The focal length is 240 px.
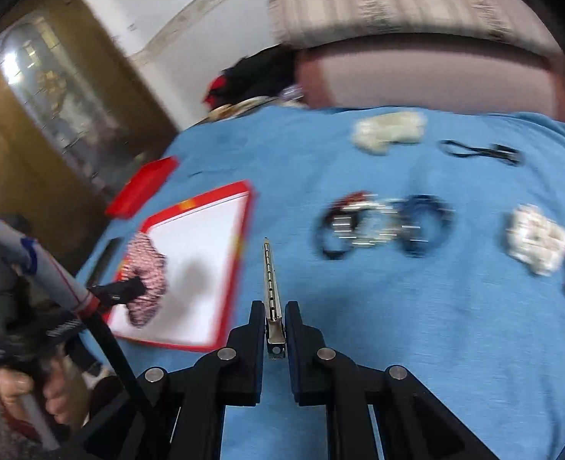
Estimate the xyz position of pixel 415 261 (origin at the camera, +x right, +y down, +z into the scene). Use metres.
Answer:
(0.137, 0.030, 0.212)

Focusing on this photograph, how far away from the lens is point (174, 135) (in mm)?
1152

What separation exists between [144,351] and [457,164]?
526 millimetres

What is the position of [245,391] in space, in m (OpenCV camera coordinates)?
(-0.011, 0.052, 0.062)

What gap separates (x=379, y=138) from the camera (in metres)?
0.328

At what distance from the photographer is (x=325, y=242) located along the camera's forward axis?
273 millimetres

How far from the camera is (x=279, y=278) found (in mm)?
265

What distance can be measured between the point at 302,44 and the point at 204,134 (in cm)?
40.3

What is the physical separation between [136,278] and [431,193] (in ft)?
1.127

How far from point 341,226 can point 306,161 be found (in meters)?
0.176

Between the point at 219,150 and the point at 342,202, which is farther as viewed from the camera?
the point at 219,150

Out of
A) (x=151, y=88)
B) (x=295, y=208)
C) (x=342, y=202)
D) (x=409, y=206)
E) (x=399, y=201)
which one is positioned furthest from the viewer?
(x=151, y=88)

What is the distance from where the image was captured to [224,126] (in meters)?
0.645

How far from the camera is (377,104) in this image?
1.563 ft

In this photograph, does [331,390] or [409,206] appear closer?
[331,390]

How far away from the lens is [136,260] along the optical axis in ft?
0.639

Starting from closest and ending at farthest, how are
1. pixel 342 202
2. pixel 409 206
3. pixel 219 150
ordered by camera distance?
pixel 409 206
pixel 342 202
pixel 219 150

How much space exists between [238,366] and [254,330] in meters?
0.022

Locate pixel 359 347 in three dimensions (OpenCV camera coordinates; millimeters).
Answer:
(70, 103, 182)

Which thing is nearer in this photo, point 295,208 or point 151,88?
point 295,208

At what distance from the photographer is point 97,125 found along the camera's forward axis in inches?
30.65

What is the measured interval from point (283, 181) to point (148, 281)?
0.264 metres

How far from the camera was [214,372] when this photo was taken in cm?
6.5
